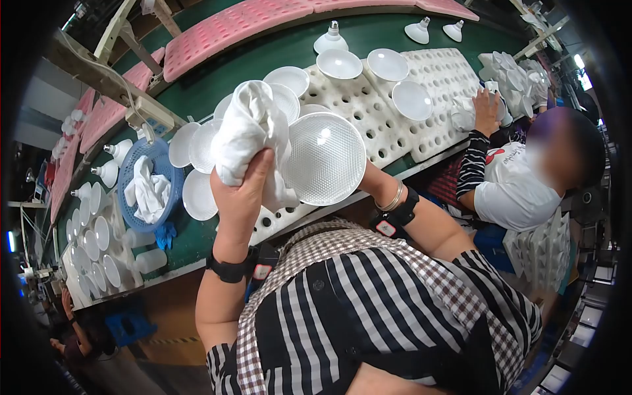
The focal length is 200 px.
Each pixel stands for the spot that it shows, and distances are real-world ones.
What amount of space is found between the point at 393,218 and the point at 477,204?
32.5 centimetres

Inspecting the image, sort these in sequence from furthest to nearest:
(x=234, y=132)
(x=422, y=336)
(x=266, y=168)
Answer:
(x=266, y=168) > (x=234, y=132) > (x=422, y=336)

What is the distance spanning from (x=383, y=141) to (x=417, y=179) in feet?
1.28

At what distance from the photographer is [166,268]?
1.610 feet

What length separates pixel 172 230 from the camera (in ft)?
1.62

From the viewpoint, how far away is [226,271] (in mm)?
241

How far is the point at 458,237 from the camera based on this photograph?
10.90 inches

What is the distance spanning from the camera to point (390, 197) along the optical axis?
32.2 centimetres

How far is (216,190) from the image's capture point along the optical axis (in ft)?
0.66

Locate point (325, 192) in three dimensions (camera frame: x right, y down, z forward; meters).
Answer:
(0.012, -0.005, 0.258)

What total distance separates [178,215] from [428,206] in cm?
64.2

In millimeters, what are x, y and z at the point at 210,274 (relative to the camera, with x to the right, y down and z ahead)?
(-153, 112, 247)

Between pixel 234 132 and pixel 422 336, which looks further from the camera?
pixel 234 132

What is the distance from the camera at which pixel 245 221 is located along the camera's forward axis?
0.22m

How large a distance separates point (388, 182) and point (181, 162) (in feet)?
1.49

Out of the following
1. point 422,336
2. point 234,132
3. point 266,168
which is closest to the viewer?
point 422,336

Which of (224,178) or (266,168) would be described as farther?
(266,168)

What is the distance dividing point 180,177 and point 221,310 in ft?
1.32

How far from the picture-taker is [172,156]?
1.301 feet

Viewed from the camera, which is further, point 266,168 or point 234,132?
point 266,168

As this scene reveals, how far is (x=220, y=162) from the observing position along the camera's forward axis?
0.18 meters

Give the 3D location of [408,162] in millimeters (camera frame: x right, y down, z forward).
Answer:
(272, -101, 544)

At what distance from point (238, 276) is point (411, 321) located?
230 millimetres
